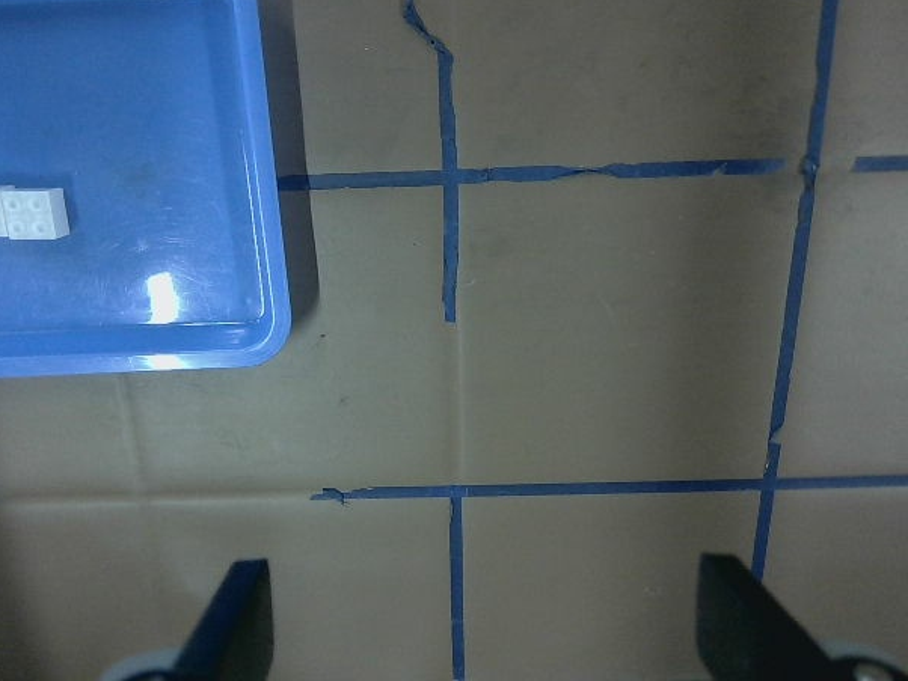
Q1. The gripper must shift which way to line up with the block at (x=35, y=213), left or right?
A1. My answer: left.

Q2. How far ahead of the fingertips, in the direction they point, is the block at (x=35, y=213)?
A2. About 12.3 inches, forward only.

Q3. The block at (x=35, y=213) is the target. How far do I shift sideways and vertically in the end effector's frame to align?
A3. The gripper should go 10.8 inches left and 3.9 inches up.

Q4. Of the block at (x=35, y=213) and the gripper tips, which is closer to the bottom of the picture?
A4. The gripper tips are closer to the bottom edge than the block at (x=35, y=213).

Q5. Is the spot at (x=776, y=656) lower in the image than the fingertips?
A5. Yes.

